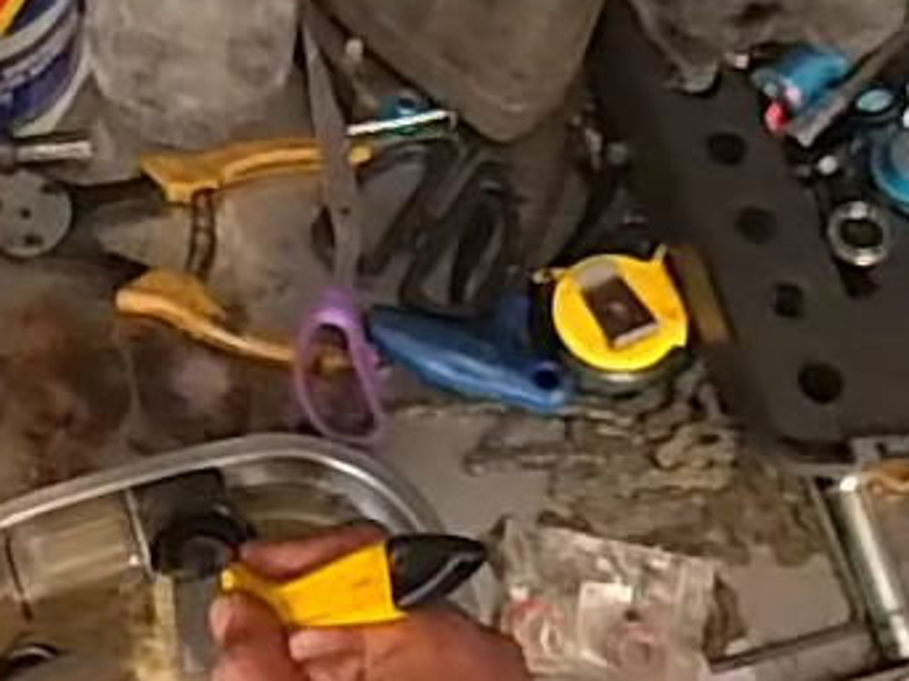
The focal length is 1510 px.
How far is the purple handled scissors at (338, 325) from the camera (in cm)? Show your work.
Opposite edges: (305, 0), (351, 442)
True span across the line of sight ~ 19.0 cm
Span in the image = sqrt((351 - 305)**2 + (442 - 0)**2) = 444 px
Distance from the camera = focal length * true span / span in the image = 1510 * 19.0 / 444 = 64.6 cm
